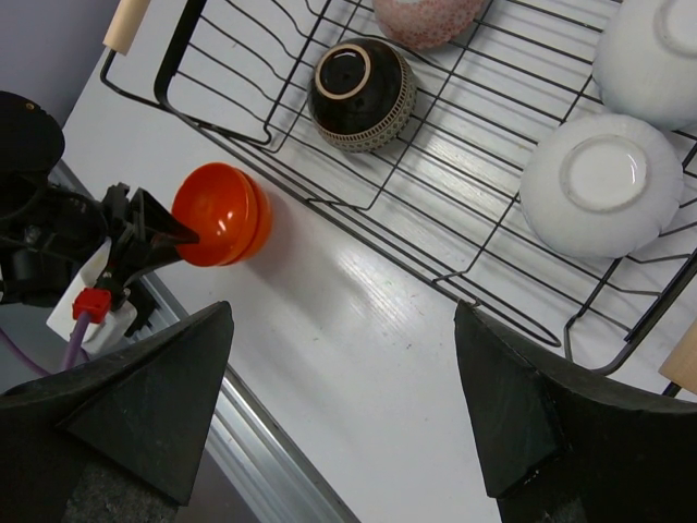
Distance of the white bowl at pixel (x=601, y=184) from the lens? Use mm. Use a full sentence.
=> The camera is separated from the white bowl at pixel (x=601, y=184) by 297 millimeters.
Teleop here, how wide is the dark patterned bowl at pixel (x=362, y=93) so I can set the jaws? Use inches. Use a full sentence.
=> The true width of the dark patterned bowl at pixel (x=362, y=93) is 4.0 inches.
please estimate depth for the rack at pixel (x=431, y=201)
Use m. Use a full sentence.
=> In camera coordinates, the rack at pixel (x=431, y=201) has a depth of 0.436 meters.
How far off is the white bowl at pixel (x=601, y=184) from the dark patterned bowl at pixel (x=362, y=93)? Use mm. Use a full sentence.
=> Measured in 3D, the distance from the dark patterned bowl at pixel (x=362, y=93) to the white bowl at pixel (x=601, y=184) is 210 millimeters.
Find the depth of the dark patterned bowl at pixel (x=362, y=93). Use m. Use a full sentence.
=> The distance from the camera to the dark patterned bowl at pixel (x=362, y=93) is 0.382 meters.
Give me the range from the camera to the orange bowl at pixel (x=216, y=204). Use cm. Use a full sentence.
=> The camera is separated from the orange bowl at pixel (x=216, y=204) by 49.7 centimeters.
